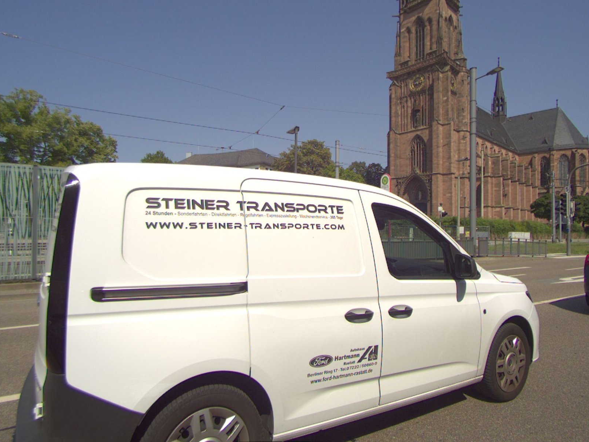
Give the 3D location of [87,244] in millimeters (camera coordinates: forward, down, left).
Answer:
(1623, 103, 946)

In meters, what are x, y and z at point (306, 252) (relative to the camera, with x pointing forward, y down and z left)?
(2.19, 0.18, -0.07)

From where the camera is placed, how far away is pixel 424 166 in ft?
234

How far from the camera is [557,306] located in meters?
6.95

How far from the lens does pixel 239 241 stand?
201cm

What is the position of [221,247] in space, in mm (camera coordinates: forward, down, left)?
(1881, 135, 381)

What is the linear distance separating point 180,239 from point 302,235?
72 centimetres

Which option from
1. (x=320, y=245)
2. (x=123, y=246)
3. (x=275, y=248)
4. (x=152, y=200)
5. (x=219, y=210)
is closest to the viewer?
(x=123, y=246)

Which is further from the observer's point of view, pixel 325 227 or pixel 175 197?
pixel 325 227

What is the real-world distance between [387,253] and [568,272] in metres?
12.8

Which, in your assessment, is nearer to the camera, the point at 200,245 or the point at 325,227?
the point at 200,245

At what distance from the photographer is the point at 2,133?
174 ft

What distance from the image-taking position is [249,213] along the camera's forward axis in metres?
2.08

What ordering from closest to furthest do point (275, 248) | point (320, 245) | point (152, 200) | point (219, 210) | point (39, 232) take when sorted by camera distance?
point (39, 232) < point (152, 200) < point (219, 210) < point (275, 248) < point (320, 245)

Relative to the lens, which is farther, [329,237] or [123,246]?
[329,237]

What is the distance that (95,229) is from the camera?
1616 mm

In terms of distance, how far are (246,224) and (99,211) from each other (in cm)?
73

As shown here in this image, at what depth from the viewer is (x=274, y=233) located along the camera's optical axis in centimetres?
211

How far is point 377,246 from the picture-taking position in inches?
94.5

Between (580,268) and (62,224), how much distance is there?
801 centimetres

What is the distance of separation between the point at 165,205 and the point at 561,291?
31.4 ft

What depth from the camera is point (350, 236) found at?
2362 mm

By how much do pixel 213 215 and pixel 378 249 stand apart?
1.15 metres
